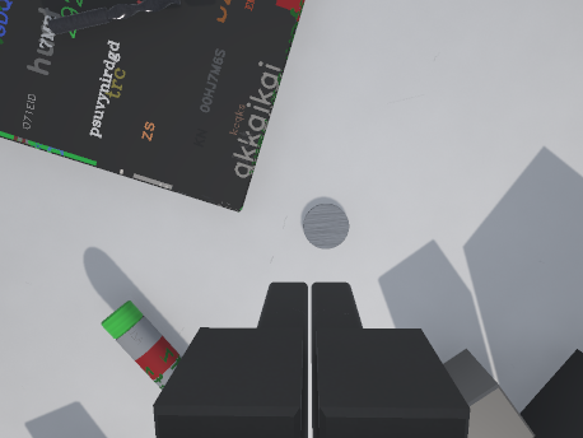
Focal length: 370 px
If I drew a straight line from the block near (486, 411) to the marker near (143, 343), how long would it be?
17.9cm.
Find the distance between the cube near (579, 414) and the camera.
19.3cm.
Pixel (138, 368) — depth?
22.0cm.
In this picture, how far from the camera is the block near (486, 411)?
18.3cm.
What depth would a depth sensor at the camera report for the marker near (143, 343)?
19.9cm.
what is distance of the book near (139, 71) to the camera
18.0cm.
